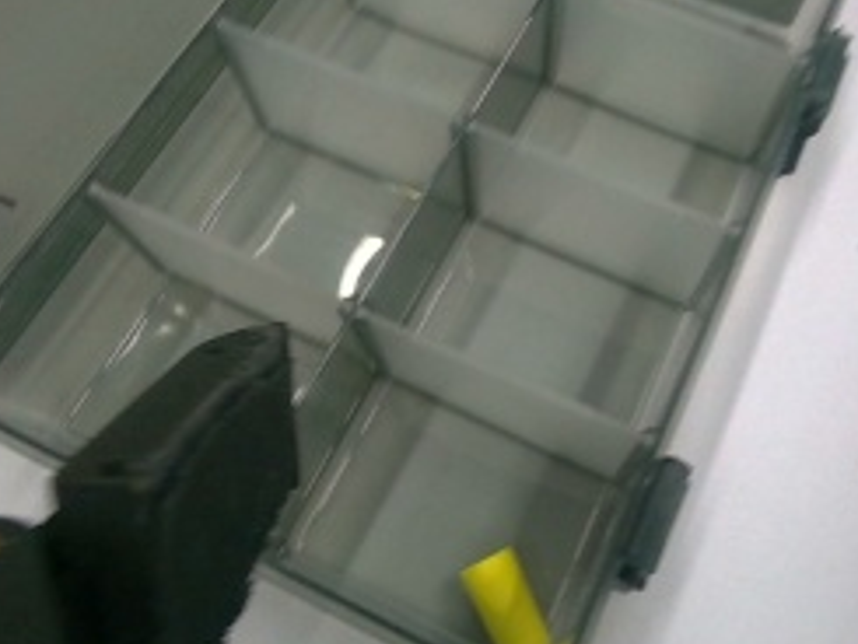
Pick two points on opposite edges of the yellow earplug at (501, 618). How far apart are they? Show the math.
True span ≈ 1.2 cm
Edges: (483, 628), (536, 602)
Span in pixels = √((536 - 483)² + (628 - 602)²) = 59 px
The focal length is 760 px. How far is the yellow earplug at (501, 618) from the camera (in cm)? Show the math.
Depth = focal length · true span / span in pixels = 760 · 1.2 / 59 = 15.5 cm
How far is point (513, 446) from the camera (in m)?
0.181
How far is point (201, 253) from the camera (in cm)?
16.3
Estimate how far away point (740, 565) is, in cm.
17.5
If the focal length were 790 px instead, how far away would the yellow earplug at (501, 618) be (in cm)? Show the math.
Depth = focal length · true span / span in pixels = 790 · 1.2 / 59 = 16.1 cm
